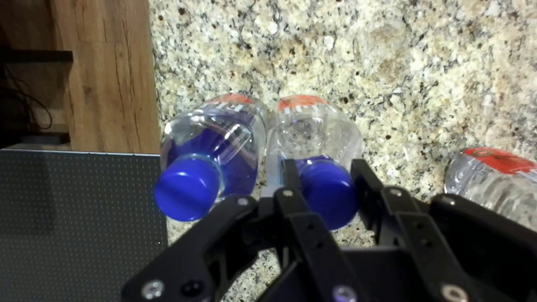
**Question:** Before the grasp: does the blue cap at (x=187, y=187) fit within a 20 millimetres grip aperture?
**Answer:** No

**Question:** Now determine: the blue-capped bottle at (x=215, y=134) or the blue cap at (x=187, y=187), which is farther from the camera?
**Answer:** The blue-capped bottle

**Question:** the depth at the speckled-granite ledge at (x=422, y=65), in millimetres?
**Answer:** 298 millimetres

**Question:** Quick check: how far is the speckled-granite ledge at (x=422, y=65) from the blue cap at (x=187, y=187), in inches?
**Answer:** 10.2 inches

